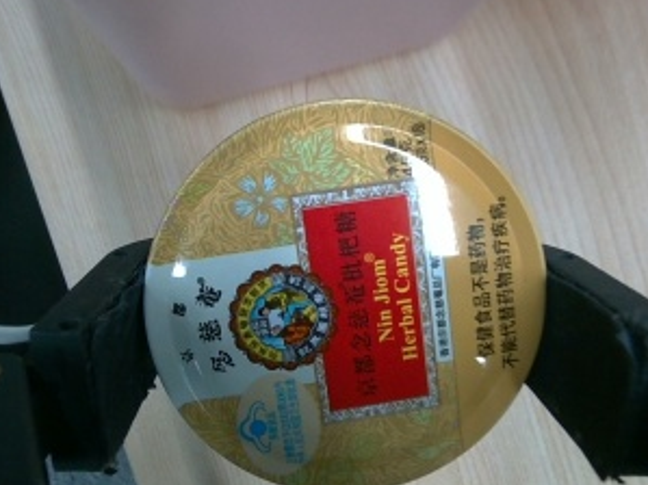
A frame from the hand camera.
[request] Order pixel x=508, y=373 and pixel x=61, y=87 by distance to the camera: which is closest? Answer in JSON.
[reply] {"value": "pixel x=508, y=373"}
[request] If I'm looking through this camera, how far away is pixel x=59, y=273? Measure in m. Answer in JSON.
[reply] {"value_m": 0.272}
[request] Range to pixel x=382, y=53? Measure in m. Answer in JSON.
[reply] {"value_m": 0.208}
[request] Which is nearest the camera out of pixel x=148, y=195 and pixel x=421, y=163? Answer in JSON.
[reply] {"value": "pixel x=421, y=163"}
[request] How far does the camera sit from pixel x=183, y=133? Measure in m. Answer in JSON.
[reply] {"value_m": 0.207}
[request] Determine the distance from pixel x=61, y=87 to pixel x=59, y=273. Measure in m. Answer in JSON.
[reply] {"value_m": 0.122}
